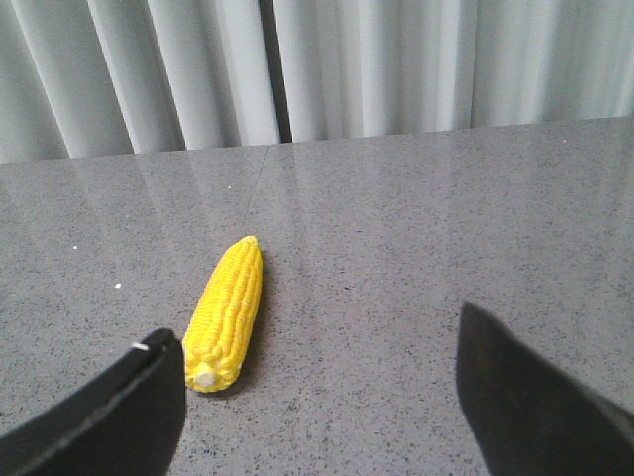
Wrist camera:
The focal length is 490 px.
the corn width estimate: 2 in
